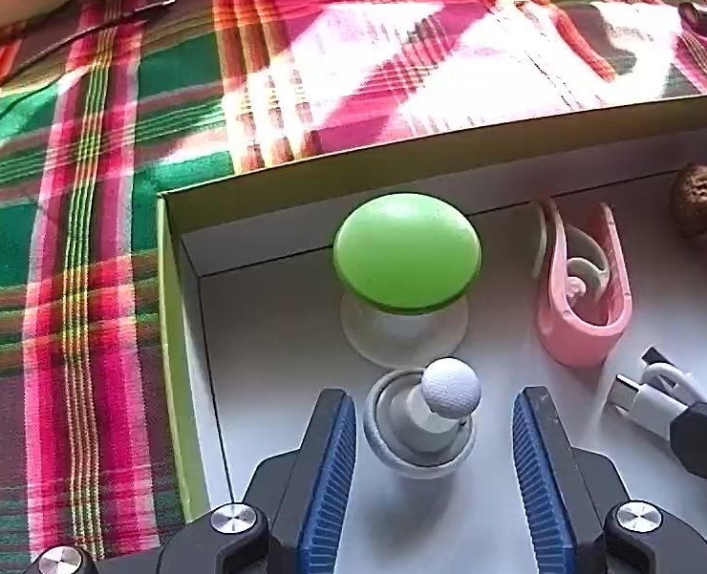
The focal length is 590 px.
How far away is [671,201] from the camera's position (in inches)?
6.26

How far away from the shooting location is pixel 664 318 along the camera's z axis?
15.2cm

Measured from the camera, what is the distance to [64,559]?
72mm

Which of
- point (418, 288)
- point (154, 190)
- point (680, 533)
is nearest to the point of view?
point (680, 533)

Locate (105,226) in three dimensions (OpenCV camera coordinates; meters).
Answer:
(-0.082, -0.019, 0.181)

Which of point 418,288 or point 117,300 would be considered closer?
point 418,288

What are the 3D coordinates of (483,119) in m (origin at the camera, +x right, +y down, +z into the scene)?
(0.046, -0.060, 0.200)

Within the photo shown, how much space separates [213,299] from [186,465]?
66mm

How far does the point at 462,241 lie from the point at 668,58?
0.177 m

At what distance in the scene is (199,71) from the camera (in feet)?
0.742

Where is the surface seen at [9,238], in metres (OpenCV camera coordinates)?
(-0.122, -0.015, 0.181)

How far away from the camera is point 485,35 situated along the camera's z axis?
0.232 meters

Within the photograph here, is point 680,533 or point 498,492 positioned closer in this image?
point 680,533

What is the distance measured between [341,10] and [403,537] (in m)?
0.213

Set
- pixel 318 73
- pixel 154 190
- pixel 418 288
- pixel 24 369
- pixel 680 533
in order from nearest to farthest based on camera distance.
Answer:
pixel 680 533
pixel 418 288
pixel 24 369
pixel 154 190
pixel 318 73

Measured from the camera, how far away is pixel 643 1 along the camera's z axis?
259 millimetres

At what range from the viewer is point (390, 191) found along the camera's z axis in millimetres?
157

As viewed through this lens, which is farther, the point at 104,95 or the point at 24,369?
the point at 104,95

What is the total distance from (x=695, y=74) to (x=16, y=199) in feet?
0.947

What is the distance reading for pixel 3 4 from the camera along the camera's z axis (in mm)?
262

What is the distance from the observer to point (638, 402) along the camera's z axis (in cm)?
13.1

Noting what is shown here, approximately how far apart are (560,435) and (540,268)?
0.064 meters

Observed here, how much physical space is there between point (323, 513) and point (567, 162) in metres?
0.126
